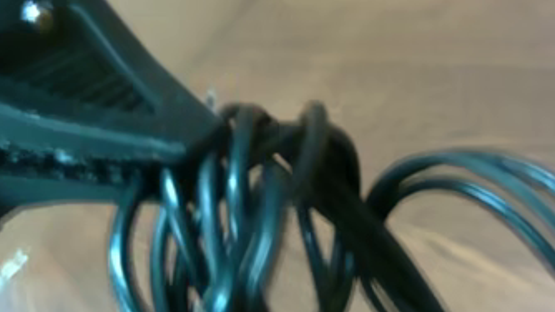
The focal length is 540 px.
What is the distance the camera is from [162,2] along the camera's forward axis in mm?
1044

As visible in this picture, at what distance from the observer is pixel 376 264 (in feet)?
0.439

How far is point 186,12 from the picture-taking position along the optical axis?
3.529ft

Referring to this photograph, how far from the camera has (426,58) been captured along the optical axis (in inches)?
26.54

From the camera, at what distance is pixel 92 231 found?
0.871 meters

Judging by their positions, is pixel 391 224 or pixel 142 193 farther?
pixel 391 224

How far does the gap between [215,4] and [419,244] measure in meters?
0.765

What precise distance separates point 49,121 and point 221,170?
0.038 metres

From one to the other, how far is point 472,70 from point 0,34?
56.8 centimetres

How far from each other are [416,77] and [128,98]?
58.1cm

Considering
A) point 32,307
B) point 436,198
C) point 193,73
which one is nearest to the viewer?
point 436,198

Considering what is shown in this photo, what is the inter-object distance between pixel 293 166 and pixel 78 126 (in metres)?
0.047

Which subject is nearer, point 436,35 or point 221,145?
point 221,145

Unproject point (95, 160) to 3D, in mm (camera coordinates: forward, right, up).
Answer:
(119, -41, -1)

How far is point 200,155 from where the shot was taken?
0.375ft

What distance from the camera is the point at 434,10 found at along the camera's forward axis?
734mm

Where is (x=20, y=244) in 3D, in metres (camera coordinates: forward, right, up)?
(0.977, -0.483, -0.167)

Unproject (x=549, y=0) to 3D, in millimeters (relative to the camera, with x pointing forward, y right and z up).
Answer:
(621, 300, 172)

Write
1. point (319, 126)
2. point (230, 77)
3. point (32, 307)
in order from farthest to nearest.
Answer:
point (230, 77), point (32, 307), point (319, 126)

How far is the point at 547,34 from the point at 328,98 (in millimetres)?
266

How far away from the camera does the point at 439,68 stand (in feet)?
2.125

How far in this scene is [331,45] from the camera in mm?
825

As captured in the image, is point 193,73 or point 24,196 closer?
point 24,196
